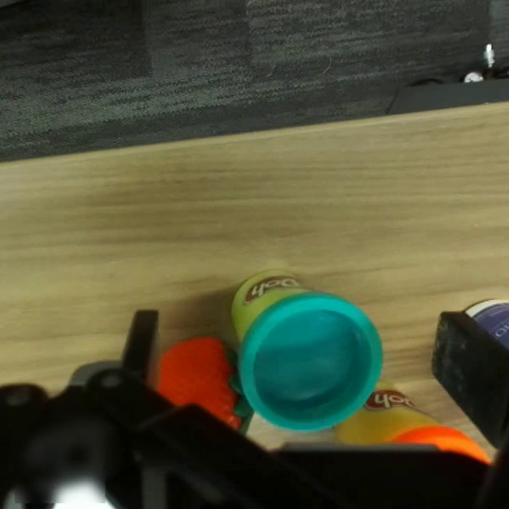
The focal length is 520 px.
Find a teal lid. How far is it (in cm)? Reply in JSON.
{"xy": [310, 348], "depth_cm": 18.3}
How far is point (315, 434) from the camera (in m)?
0.254
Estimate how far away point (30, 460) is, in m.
0.091
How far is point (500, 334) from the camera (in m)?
0.221
